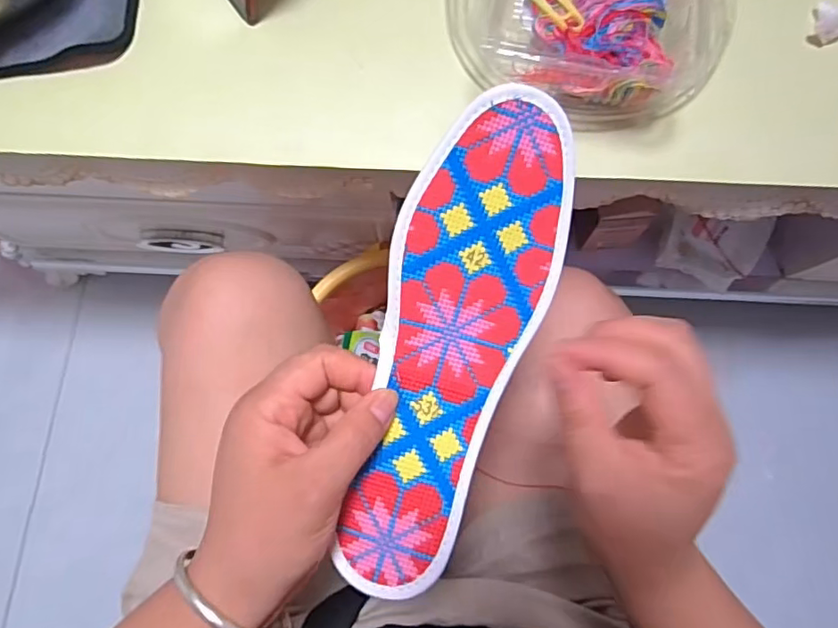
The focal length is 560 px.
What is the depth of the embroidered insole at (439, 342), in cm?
27.3
